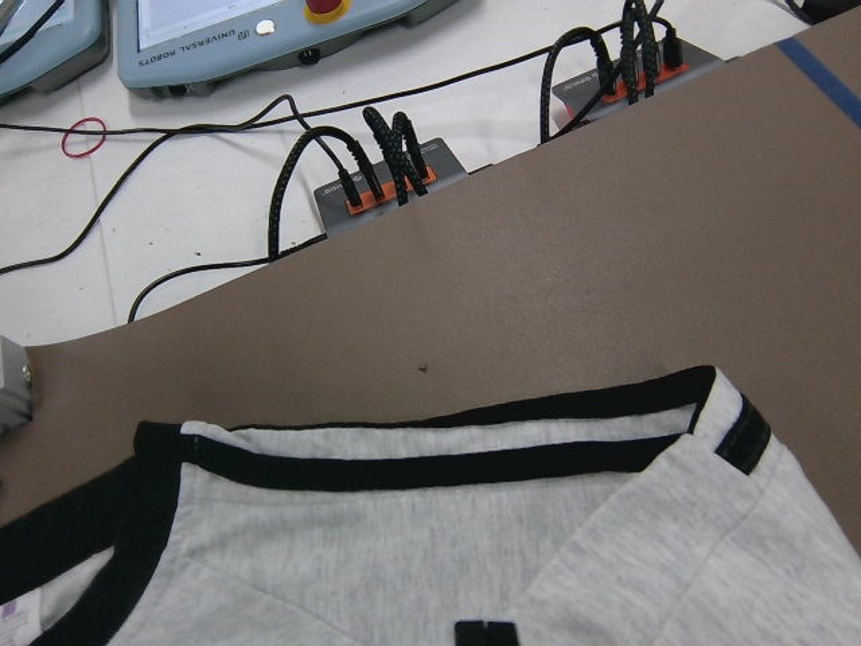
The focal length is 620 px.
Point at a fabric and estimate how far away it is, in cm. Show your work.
Location: (402, 567)
Edges: (39, 506), (826, 506)
Span in the image = 826 - 39 = 787 px
True span ≈ 27.7 cm
Depth = focal length · true span / span in the image = 620 · 27.7 / 787 = 21.8 cm
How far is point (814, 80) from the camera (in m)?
0.28
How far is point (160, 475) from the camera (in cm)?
23.2
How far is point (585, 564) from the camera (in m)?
0.19
